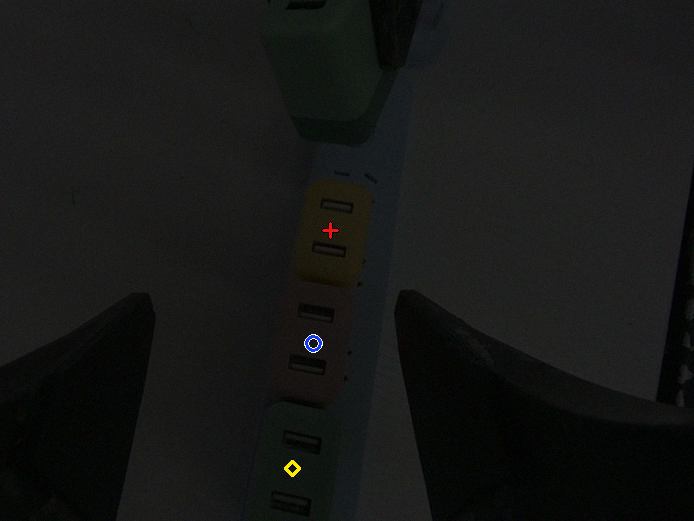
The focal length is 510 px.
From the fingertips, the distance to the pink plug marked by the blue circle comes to 3.1 centimetres.
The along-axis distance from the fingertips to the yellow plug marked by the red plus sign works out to 4.1 centimetres.
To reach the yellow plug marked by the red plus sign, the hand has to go right.
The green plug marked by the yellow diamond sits 5.3 centimetres from the gripper's fingertips.
